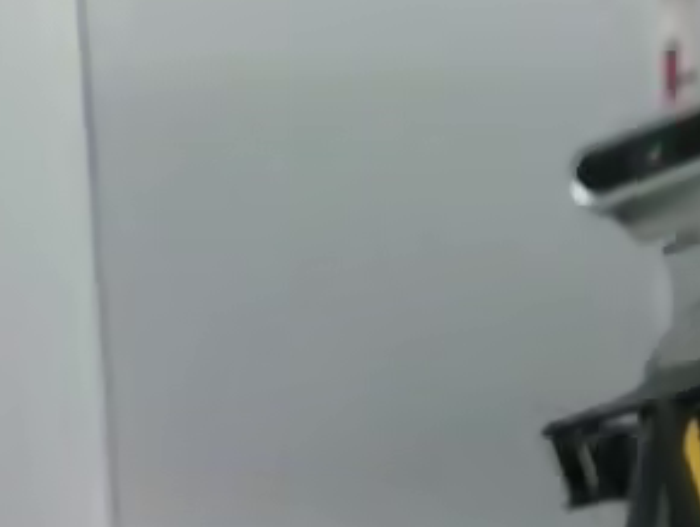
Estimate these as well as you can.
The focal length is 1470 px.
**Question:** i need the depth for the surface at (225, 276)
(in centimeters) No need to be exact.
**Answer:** roughly 97 centimeters

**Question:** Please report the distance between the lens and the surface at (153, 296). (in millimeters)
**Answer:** roughly 985 millimeters

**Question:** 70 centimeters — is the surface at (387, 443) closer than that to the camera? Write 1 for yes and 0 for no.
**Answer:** 0

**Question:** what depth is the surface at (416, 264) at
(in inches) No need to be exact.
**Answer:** roughly 37 inches

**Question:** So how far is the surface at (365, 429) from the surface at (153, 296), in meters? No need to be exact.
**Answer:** roughly 0.17 meters

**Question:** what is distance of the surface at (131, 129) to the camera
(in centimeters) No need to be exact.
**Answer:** roughly 97 centimeters

